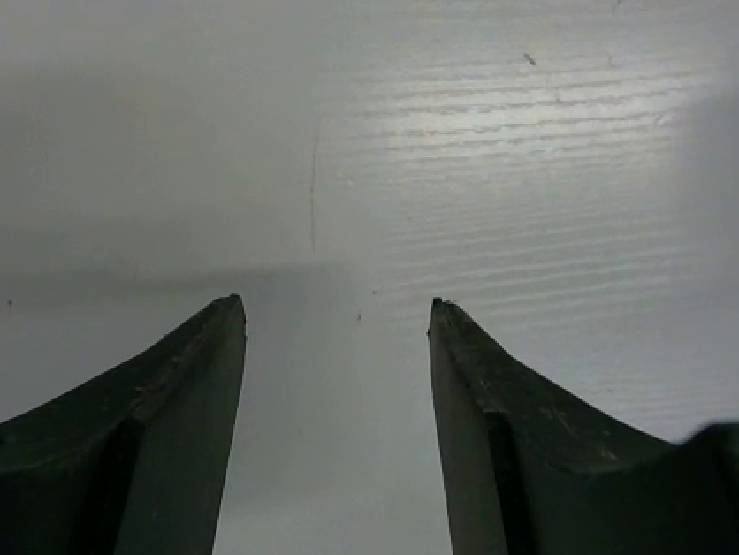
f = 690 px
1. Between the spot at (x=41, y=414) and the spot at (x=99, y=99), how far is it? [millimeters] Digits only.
125
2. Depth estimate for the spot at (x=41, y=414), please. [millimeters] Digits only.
87
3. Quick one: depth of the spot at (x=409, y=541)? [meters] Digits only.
0.228
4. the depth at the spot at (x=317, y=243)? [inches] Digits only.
8.0
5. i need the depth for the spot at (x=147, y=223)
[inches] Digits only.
7.7
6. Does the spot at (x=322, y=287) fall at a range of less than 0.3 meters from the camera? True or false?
true
